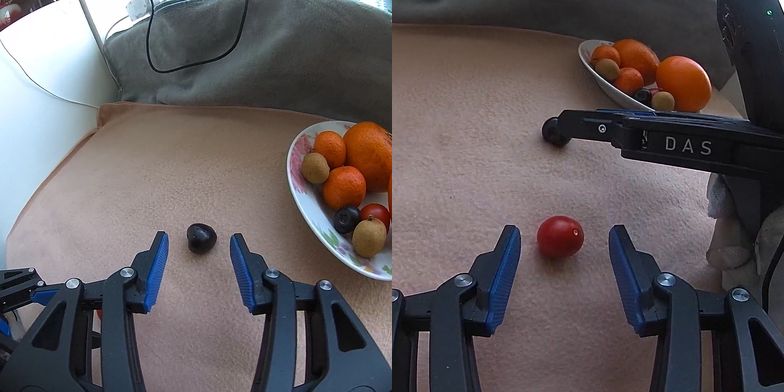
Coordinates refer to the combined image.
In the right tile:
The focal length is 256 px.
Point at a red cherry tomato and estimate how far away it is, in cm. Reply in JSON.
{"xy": [561, 236], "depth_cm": 13.0}
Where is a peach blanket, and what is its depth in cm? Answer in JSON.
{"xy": [404, 140], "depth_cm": 16.2}
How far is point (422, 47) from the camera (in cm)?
24.3
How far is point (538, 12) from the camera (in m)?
0.298
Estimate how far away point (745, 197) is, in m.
0.119
